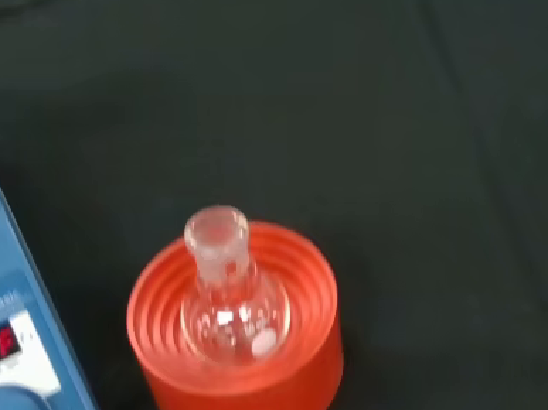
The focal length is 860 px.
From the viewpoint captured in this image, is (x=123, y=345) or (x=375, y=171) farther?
(x=375, y=171)

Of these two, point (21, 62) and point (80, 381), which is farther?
point (21, 62)

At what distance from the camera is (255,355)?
0.377 m

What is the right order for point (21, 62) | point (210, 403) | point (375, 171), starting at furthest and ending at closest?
point (21, 62)
point (375, 171)
point (210, 403)

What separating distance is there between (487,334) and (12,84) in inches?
13.44

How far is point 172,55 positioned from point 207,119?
67 mm

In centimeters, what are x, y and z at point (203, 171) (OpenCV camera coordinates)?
(-4.1, -2.0, 50.5)

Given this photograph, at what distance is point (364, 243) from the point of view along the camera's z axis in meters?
0.462

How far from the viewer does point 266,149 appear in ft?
1.678

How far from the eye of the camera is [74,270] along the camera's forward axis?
46.8cm

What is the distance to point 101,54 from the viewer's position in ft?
1.900

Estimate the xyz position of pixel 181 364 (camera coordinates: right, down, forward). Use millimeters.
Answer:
(-40, 69, 381)

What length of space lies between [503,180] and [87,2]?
12.70 inches

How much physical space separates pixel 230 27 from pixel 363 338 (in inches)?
10.07

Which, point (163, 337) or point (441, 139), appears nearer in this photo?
point (163, 337)

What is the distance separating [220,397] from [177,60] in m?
0.275

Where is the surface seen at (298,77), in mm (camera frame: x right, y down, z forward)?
(15, -82, 549)

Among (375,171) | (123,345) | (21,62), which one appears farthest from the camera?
(21,62)

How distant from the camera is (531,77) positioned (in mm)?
530

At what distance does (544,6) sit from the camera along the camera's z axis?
0.571 meters

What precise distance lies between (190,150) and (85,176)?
0.063 metres

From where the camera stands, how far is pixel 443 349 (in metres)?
0.418

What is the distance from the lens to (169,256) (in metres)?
0.408
